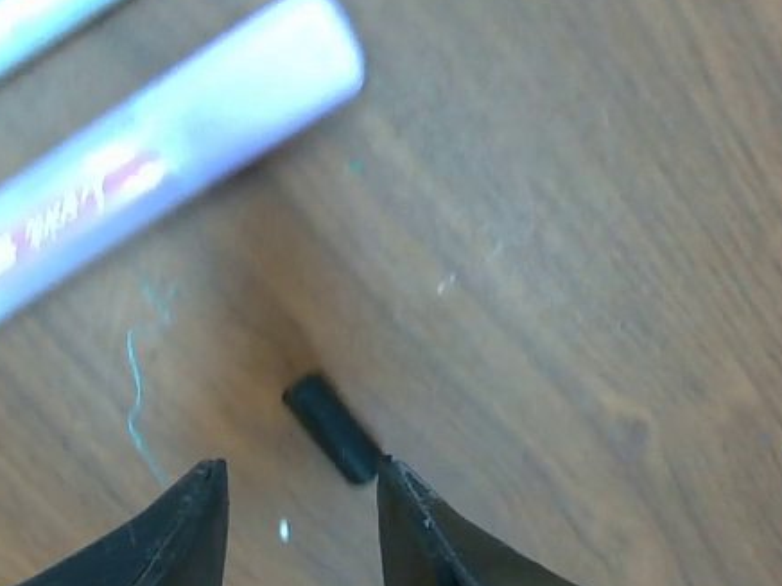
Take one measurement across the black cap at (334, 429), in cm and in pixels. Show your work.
Real size ≈ 1.2 cm
Edge pixels: (317, 443), (354, 415)
Apparent size = √((354 − 317)² + (443 − 415)²) = 46 px
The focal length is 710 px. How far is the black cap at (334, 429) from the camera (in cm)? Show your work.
Depth = focal length × real size / apparent size = 710 × 1.2 / 46 = 18.5 cm
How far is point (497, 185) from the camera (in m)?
0.167
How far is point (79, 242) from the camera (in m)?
0.154
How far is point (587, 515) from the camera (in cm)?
19.6
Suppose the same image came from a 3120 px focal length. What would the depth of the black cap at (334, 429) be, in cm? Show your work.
Depth = focal length × real size / apparent size = 3120 × 1.2 / 46 = 81.4 cm
